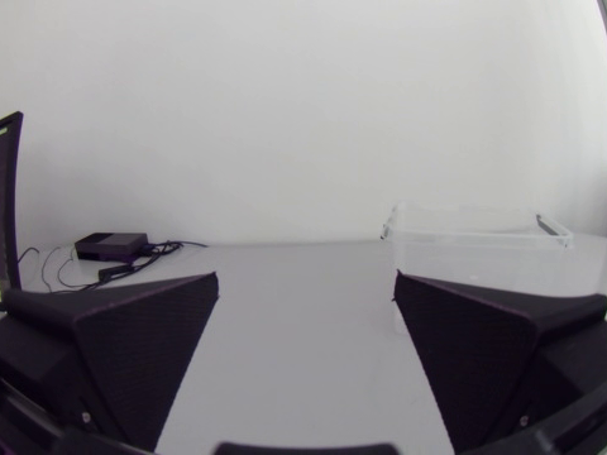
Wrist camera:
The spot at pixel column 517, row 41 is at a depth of 608 millimeters.
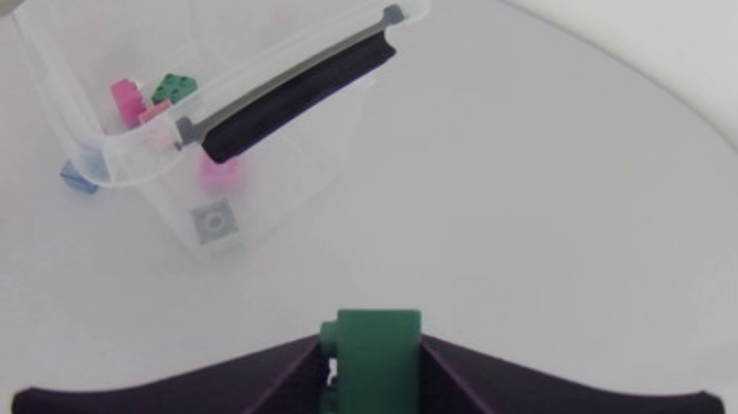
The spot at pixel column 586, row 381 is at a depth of 282 millimeters.
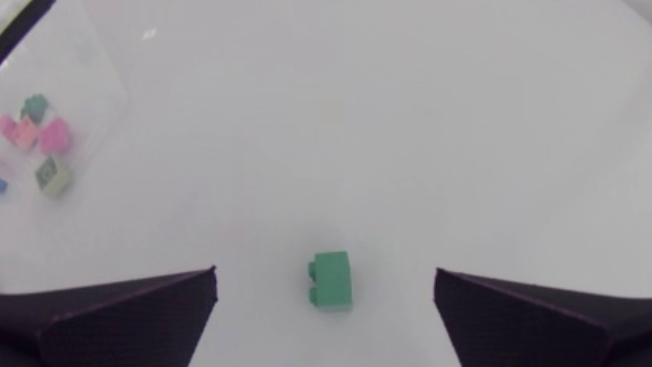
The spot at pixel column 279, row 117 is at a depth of 289 millimeters.
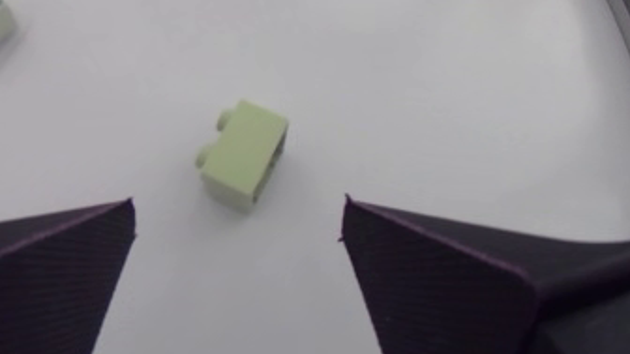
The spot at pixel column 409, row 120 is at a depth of 191 millimeters.
